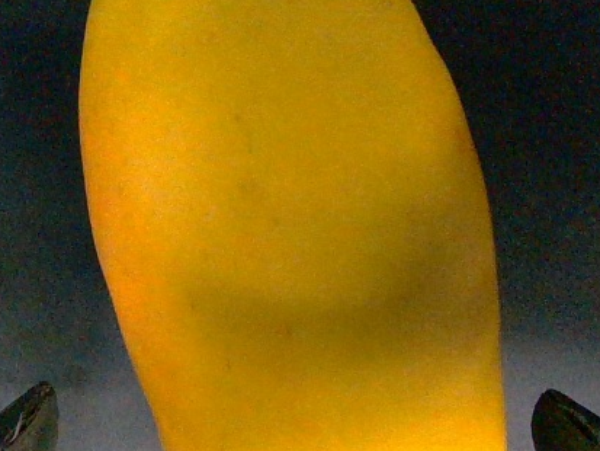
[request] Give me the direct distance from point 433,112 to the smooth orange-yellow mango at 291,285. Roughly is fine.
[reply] 3cm.
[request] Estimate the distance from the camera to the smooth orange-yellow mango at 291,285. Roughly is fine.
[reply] 7cm.
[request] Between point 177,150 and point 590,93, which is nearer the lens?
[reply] Point 177,150.
